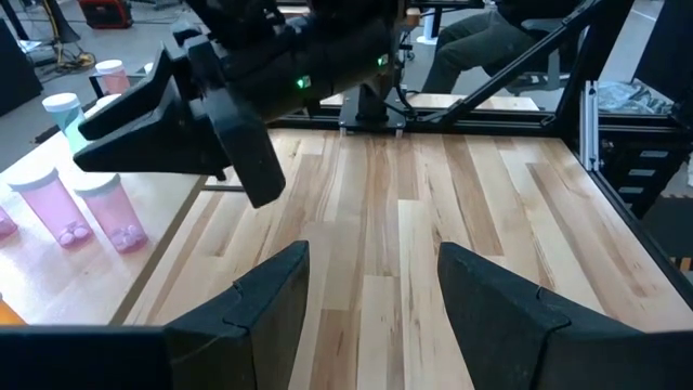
What depth would a depth sensor at the camera report for the white cap @ column 61, row 102?
32.5 cm

Alignment to the white cap @ column 61, row 102, two components please: lateral and vertical.
28.0 cm left; 2.8 cm up

